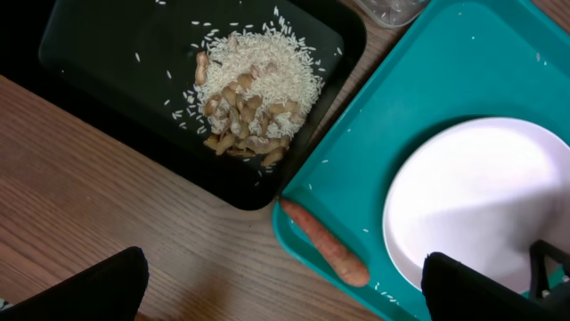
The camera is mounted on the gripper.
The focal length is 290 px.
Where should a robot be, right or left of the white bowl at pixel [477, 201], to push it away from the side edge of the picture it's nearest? right
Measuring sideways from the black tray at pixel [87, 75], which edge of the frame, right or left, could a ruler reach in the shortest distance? left
